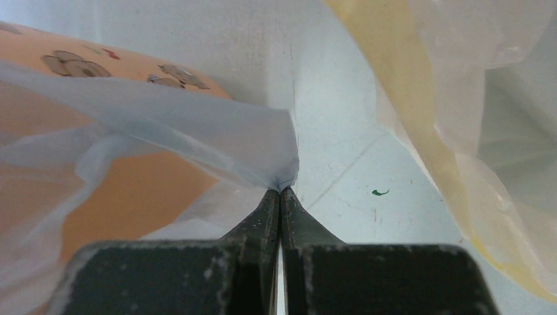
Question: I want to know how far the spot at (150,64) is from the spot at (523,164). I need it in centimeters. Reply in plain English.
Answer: From the spot at (150,64) to the spot at (523,164) it is 24.3 cm.

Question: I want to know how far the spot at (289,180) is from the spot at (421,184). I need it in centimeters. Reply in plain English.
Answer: From the spot at (289,180) to the spot at (421,184) it is 10.5 cm.

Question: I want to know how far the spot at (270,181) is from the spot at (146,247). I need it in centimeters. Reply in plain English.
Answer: From the spot at (270,181) to the spot at (146,247) it is 11.9 cm.

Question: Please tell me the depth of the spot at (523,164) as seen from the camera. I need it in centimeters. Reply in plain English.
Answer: Along the camera's viewing axis, the spot at (523,164) is 17.1 cm out.

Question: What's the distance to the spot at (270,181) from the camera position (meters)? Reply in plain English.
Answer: The range from the camera to the spot at (270,181) is 0.153 m.

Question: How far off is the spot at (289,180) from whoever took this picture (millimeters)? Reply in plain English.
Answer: The spot at (289,180) sits 156 mm from the camera.

